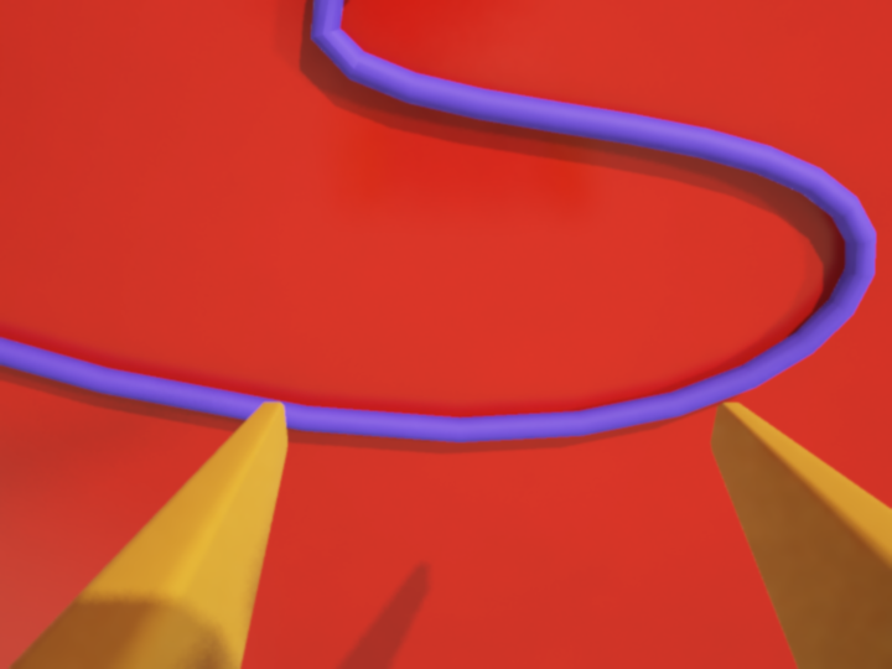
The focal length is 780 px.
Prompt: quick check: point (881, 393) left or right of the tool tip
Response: Right

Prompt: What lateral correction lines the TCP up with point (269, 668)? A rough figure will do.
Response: Left 6 cm

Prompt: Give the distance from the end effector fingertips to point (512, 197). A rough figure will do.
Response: 6 cm

